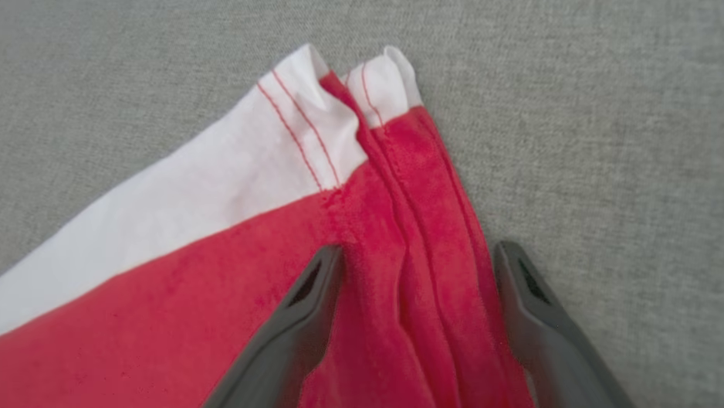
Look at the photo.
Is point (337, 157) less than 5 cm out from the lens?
No
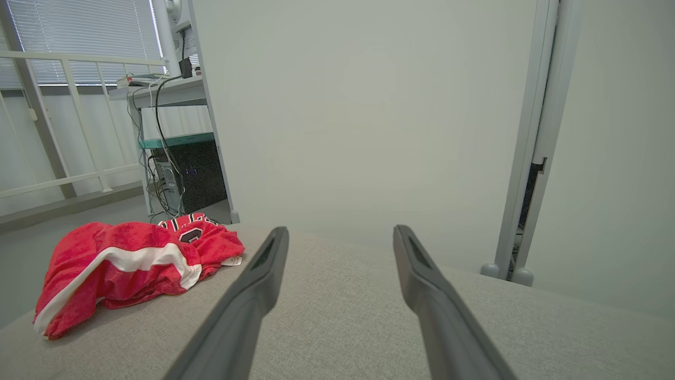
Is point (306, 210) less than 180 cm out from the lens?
Yes
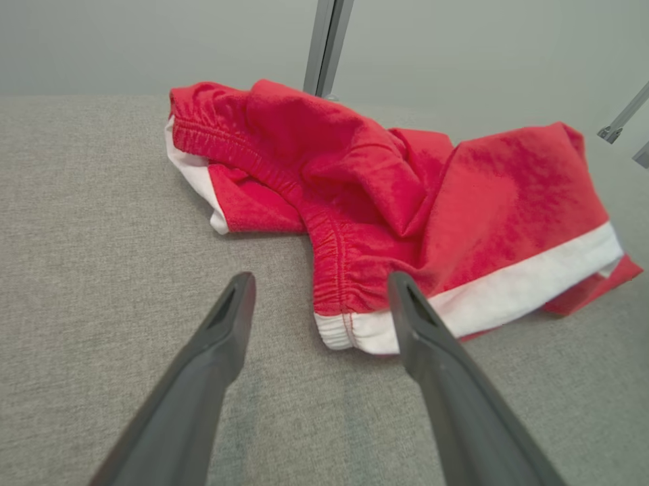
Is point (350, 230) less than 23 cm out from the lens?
Yes
